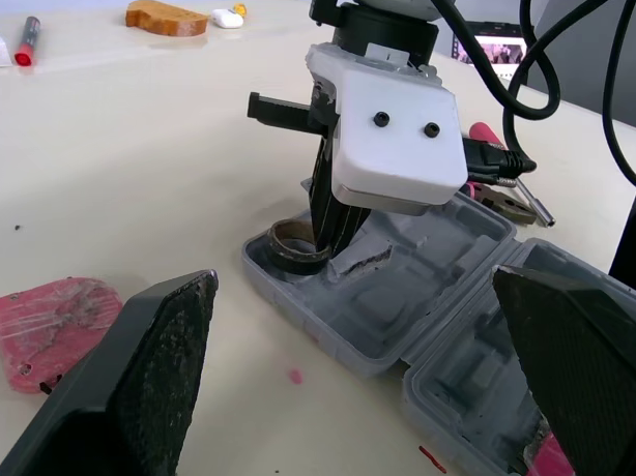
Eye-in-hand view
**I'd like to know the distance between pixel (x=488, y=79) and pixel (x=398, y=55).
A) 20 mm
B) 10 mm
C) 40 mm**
C

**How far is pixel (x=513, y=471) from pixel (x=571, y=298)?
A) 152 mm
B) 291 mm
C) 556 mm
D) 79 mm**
A

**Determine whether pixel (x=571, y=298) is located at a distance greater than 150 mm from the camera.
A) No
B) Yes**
A

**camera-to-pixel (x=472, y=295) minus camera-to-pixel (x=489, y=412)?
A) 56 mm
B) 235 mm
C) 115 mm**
A

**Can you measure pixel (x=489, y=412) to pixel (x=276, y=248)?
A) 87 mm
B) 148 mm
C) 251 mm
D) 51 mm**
B

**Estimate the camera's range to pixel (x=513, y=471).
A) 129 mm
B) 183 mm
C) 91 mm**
B

